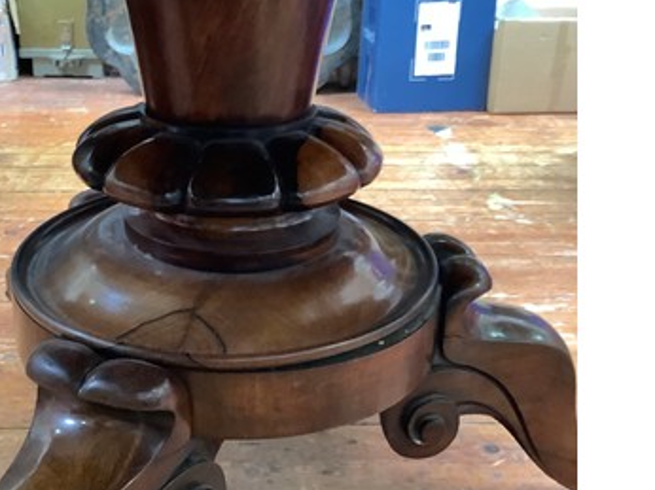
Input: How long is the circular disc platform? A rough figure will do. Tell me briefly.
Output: Around 0.4 m, longest side.
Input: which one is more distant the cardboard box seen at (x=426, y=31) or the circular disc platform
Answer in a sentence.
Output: The cardboard box is further away.
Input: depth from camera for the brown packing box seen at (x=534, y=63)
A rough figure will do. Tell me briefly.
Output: 3.1 m.
